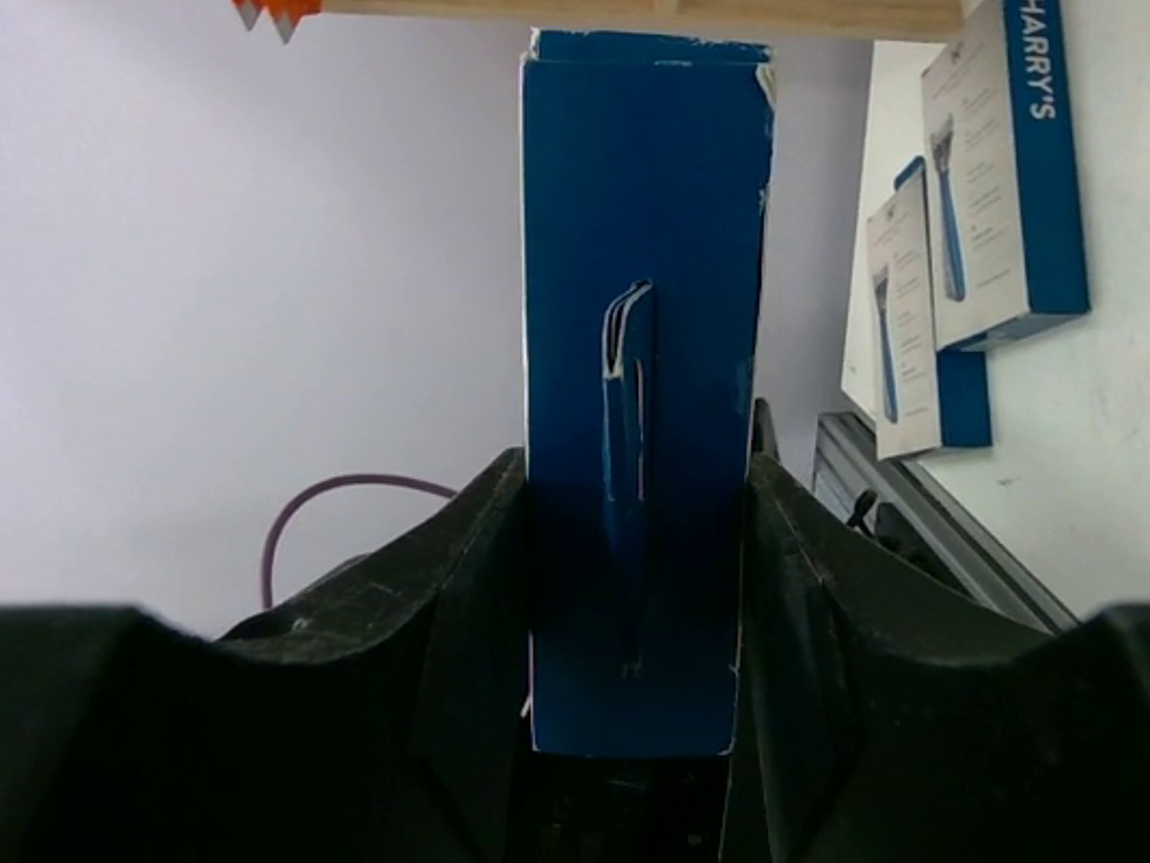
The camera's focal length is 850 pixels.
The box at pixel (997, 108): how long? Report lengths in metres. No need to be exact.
Maybe 0.19m.

